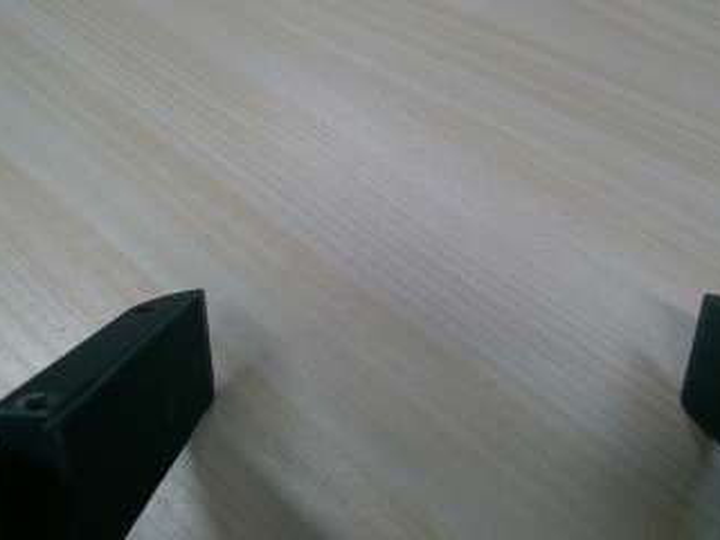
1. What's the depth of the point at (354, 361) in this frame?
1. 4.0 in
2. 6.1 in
1. 4.0 in
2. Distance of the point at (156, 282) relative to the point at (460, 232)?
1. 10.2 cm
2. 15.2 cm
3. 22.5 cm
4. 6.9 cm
4. 6.9 cm
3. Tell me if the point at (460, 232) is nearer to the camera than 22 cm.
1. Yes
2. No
1. Yes
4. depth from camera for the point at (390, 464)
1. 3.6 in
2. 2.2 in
1. 3.6 in
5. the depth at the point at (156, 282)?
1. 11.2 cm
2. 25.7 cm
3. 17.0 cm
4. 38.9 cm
1. 11.2 cm
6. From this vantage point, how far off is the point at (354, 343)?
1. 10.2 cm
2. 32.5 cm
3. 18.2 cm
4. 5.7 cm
1. 10.2 cm
